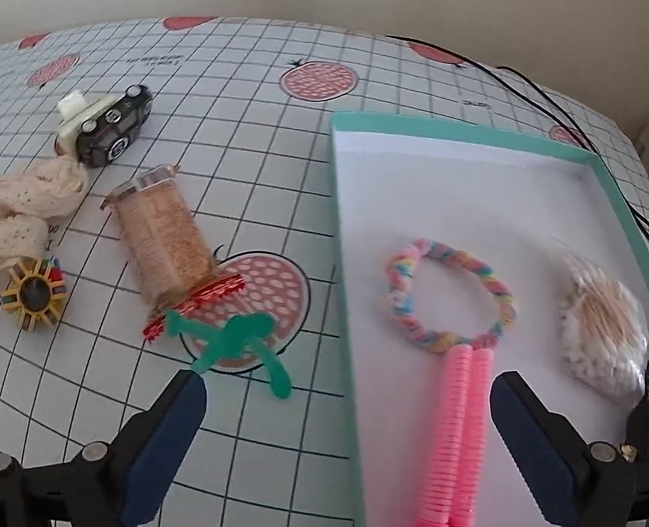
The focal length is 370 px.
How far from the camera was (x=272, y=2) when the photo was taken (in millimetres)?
371

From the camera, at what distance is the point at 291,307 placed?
18.2 cm

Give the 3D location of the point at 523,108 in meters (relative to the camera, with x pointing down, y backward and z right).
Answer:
(-0.155, -0.309, 0.195)

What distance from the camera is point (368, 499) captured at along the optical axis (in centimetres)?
13.7

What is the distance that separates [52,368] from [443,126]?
10.82 inches

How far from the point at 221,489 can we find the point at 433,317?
0.434ft

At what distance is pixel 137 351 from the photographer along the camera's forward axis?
16.2 cm

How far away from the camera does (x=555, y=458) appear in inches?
2.48

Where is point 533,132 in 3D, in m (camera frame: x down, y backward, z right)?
(-0.123, -0.290, 0.190)

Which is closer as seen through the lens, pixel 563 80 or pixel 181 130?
pixel 181 130

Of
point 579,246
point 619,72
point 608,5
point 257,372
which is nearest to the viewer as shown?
point 257,372

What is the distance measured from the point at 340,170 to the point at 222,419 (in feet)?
0.517

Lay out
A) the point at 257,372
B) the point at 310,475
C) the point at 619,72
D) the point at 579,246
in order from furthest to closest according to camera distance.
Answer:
the point at 619,72 > the point at 579,246 > the point at 257,372 > the point at 310,475

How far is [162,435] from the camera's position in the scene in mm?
77

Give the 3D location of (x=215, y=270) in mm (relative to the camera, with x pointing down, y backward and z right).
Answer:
(3, -167, -50)

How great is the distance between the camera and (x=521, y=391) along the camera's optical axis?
0.284 feet

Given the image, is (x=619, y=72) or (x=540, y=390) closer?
(x=540, y=390)

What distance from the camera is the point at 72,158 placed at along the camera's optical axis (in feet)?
0.652

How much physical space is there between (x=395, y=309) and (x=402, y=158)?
0.114m

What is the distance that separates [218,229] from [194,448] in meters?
0.115

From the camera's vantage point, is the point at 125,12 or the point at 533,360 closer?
the point at 533,360

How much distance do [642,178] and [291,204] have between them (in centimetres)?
37.9

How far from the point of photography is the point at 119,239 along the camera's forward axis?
7.55 inches
